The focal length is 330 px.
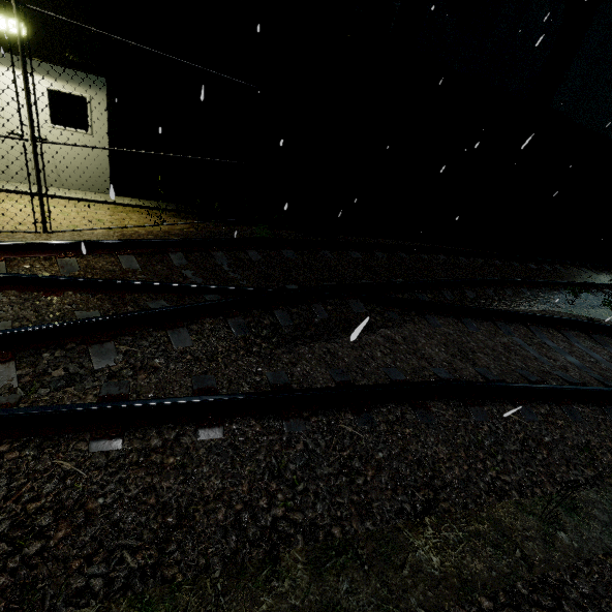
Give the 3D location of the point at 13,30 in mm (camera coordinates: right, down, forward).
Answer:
(-5410, -5106, 5981)

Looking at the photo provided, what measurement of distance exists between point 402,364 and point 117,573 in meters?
3.44

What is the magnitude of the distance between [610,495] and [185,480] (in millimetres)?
4094

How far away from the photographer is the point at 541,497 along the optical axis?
316 cm

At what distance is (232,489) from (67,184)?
27.7ft

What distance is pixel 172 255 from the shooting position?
5.32 metres

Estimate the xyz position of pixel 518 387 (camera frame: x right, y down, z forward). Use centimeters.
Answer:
(258, 98, 406)

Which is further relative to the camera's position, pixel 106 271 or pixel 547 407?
pixel 106 271

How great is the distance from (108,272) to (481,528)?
5061mm

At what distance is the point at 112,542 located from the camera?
202 cm

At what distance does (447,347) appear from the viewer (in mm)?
5010

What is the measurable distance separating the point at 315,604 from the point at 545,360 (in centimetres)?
516

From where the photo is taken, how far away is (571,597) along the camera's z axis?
2.40 metres

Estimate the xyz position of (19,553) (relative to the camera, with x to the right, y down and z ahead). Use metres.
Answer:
(-1.60, 1.38, 1.86)

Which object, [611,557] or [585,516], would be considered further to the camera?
[585,516]

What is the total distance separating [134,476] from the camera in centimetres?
232

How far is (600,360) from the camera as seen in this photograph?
590 cm

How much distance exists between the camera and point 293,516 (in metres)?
2.41

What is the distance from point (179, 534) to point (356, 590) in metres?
1.19

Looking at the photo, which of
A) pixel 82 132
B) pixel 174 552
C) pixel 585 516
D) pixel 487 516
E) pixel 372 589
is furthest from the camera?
pixel 82 132

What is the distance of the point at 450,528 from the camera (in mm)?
2686

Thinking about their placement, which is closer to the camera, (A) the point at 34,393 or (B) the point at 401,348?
(A) the point at 34,393

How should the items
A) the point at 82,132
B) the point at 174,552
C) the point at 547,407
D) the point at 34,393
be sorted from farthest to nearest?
the point at 82,132, the point at 547,407, the point at 34,393, the point at 174,552
